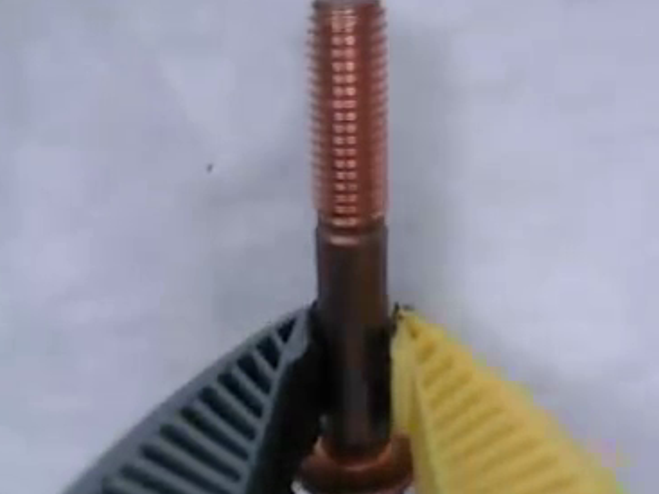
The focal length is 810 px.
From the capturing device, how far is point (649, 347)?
4.84 inches

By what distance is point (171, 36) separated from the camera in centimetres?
12.0

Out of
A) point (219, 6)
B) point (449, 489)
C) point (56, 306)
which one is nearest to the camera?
point (449, 489)

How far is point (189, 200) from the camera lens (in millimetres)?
132

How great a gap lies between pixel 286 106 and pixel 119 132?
0.028 m

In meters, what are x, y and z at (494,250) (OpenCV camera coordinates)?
(0.025, 0.001, 0.123)

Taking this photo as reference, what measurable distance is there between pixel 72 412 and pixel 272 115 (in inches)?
2.88

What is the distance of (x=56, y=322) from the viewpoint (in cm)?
14.9

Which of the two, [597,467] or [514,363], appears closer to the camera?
[597,467]

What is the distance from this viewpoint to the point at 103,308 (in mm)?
145

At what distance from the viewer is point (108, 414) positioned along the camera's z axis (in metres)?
0.156

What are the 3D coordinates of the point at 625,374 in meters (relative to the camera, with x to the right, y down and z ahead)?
(0.047, 0.020, 0.126)

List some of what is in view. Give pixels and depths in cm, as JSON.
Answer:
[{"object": "copper bolt", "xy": [347, 162], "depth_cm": 10.6}]

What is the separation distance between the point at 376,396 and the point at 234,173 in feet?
0.133

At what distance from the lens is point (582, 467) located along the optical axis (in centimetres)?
9.5

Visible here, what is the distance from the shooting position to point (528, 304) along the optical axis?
125mm

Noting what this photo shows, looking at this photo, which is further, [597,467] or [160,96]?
[160,96]

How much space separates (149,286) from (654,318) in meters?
0.082
